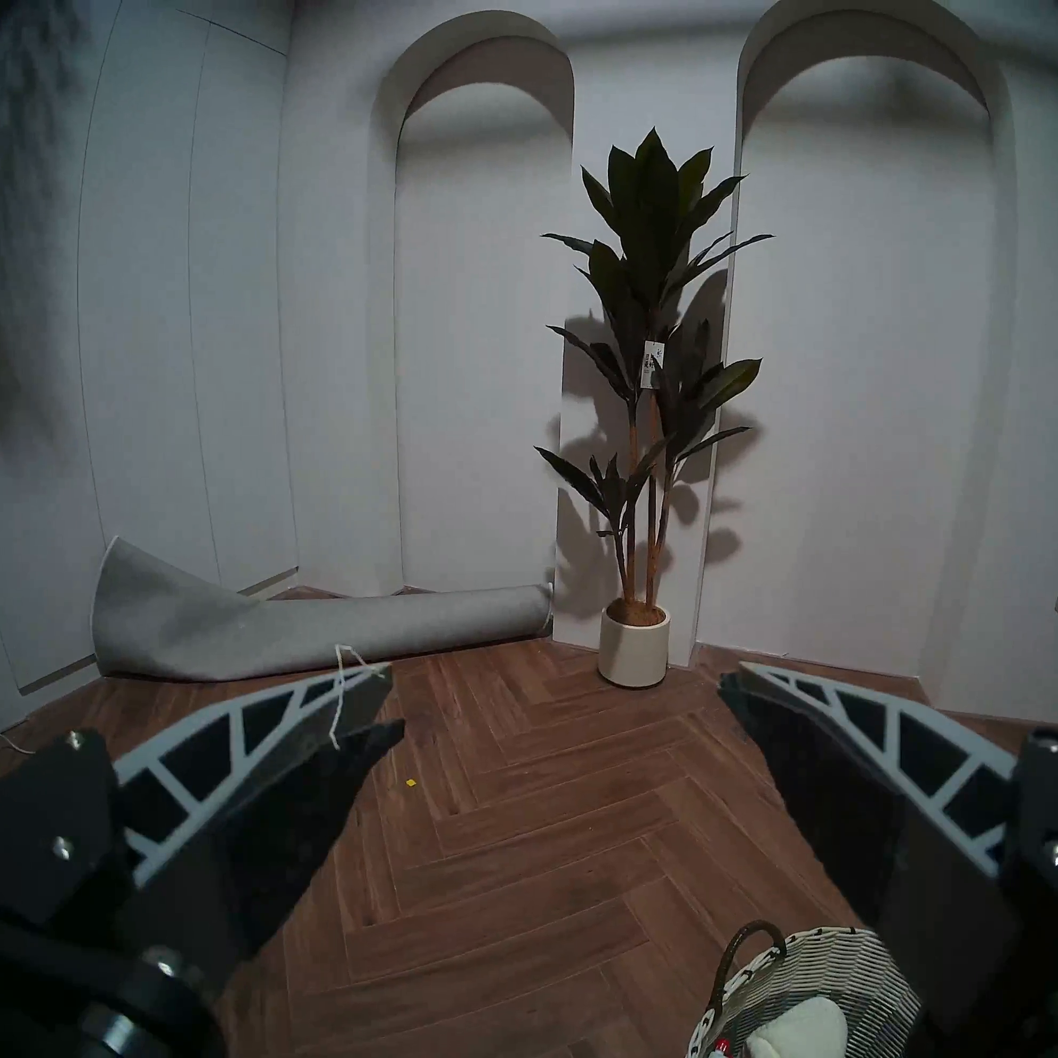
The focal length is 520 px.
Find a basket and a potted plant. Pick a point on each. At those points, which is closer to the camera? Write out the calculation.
Basket: at (842, 964), depth ≈ 52.4 cm
Potted plant: at (652, 203), depth ≈ 117.3 cm
Compare the depths: 52.4 < 117.3
Closer to the camera: basket
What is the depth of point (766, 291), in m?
1.581
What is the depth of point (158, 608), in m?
1.477
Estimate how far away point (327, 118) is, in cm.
168.0
